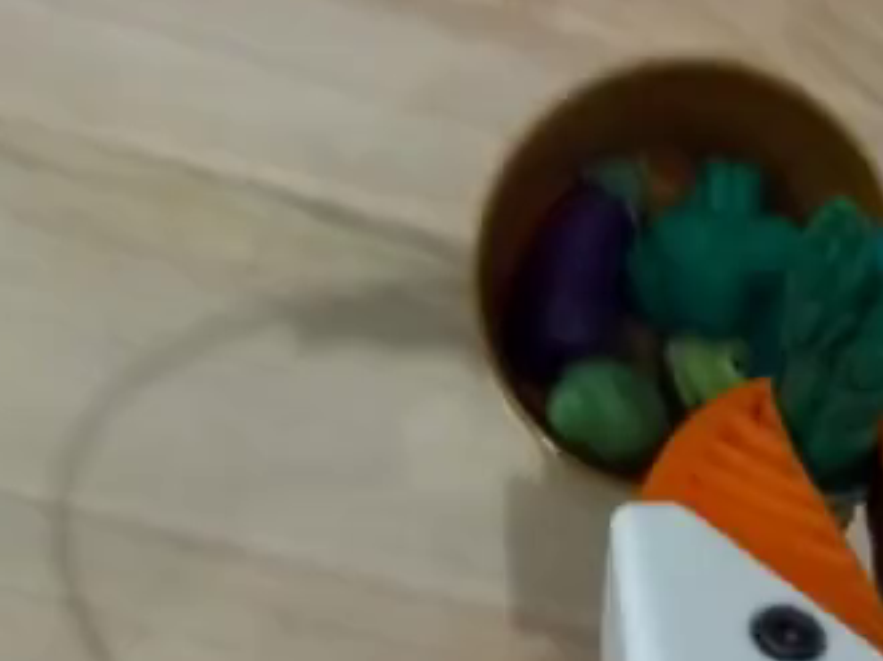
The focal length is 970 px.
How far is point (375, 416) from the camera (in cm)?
39.6
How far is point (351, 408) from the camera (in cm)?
39.5
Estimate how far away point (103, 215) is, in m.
0.395
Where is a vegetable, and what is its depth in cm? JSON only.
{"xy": [608, 421], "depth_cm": 32.1}
